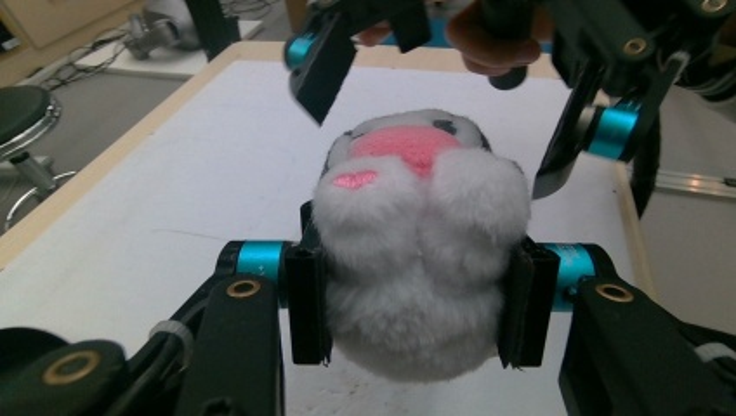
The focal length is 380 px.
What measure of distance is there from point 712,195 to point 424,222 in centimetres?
153.6

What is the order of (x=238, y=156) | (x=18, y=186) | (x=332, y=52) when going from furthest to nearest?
(x=18, y=186), (x=238, y=156), (x=332, y=52)

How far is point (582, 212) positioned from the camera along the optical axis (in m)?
0.319

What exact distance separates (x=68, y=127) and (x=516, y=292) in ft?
7.334

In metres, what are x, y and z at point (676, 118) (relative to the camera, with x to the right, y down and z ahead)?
(1.194, -0.346, 1.448)

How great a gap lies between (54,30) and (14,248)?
2.688 metres

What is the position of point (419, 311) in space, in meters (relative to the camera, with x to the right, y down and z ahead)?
(0.010, 0.020, 0.073)

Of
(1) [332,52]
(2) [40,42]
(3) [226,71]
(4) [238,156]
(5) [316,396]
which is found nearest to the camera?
(1) [332,52]

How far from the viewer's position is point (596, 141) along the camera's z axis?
12.3 cm

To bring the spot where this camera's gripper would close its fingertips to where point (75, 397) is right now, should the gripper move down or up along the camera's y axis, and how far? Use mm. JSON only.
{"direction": "down", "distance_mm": 17}

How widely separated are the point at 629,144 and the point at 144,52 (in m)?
2.514

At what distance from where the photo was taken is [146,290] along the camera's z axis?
300 millimetres

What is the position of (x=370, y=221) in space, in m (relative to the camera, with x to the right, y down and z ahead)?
(0.000, 0.003, 0.073)

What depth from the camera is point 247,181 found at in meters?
0.381

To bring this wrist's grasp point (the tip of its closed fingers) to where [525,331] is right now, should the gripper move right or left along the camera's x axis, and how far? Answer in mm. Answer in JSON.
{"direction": "right", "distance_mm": 22}

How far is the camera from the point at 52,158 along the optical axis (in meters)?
1.576

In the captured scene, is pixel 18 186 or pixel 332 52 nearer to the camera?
pixel 332 52

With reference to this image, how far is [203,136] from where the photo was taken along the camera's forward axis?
1.451 ft

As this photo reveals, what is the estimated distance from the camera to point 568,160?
12.6cm

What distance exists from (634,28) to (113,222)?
41.0 centimetres

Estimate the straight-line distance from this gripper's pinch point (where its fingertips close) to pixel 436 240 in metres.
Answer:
0.040

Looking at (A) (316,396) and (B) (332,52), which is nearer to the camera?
(B) (332,52)

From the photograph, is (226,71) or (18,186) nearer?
(226,71)

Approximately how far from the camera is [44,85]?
6.810 feet

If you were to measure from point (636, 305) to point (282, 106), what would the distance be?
0.458 m

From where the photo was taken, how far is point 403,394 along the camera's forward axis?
23.1cm

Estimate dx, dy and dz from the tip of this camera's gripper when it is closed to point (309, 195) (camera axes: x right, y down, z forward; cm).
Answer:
(-6.5, -2.0, 24.5)
